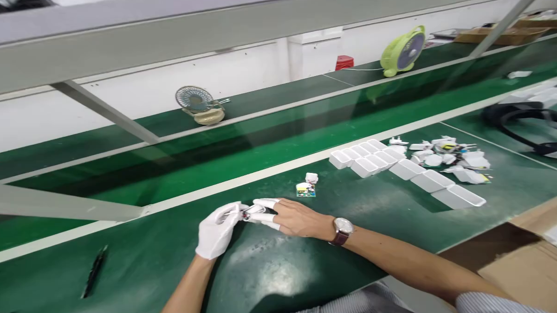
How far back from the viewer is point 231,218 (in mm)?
306

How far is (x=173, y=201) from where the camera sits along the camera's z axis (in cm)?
46.9

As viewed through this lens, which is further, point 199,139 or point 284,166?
point 199,139

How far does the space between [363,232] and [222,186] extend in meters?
0.406

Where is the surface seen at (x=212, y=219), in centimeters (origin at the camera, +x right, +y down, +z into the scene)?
(-14.6, 18.4, 32.8)

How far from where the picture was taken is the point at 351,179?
43.5cm

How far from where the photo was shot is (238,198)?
43.8 centimetres

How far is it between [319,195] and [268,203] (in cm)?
15.6

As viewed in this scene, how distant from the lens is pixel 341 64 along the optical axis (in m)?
1.957

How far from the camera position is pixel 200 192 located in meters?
0.475

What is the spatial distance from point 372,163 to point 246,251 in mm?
434

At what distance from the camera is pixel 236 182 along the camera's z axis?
0.479 meters

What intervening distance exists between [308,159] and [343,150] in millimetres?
117

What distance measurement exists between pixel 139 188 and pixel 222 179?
33.9cm

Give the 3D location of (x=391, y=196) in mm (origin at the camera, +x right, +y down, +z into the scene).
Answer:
(303, 142, 390)

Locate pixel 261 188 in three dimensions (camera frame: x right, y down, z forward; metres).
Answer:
(-0.053, 0.131, 0.451)

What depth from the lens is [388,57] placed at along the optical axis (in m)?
0.769

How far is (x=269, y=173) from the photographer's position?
18.95 inches

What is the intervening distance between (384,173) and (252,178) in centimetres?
41.2
